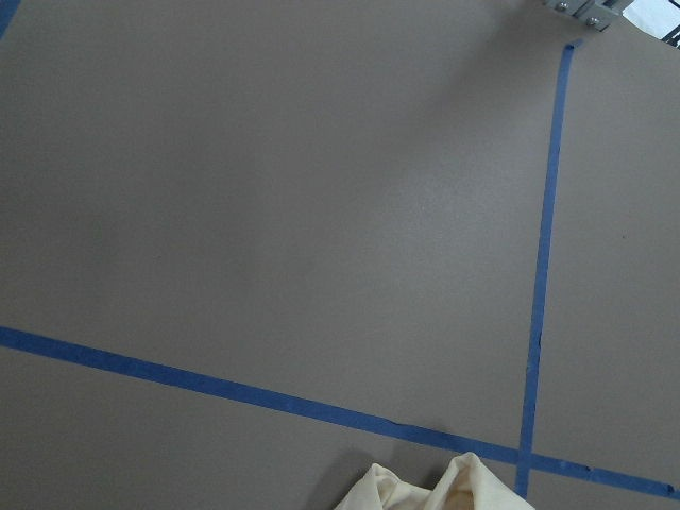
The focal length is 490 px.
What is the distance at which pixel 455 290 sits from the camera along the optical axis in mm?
349

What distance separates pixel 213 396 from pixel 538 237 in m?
0.262

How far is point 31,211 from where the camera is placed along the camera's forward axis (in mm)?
283

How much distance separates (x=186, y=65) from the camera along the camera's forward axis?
1.080ft

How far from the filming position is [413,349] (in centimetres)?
32.9

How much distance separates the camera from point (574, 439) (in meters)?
0.345

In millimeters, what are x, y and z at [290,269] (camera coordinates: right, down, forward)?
(-32, 7, 319)

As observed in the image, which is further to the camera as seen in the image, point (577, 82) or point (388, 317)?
point (577, 82)

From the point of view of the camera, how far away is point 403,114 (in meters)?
0.369

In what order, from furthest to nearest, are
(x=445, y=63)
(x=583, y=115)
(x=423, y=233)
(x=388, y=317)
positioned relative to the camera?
1. (x=583, y=115)
2. (x=445, y=63)
3. (x=423, y=233)
4. (x=388, y=317)

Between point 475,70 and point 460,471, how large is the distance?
30.0cm

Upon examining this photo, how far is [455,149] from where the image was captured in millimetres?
376

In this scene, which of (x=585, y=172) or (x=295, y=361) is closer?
(x=295, y=361)

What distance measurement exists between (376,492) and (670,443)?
24.1 centimetres

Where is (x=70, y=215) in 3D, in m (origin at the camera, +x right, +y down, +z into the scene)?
(-0.158, -0.025, 0.288)

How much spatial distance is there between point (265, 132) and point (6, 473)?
244 millimetres

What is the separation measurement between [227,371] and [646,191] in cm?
37.4

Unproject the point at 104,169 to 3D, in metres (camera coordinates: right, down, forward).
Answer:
(-0.143, -0.054, 0.299)

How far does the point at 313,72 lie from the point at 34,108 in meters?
0.180

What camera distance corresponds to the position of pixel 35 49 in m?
0.303

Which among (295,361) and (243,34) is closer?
(295,361)

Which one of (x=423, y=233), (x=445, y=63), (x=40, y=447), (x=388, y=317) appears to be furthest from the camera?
(x=445, y=63)

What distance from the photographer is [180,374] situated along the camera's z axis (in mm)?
285
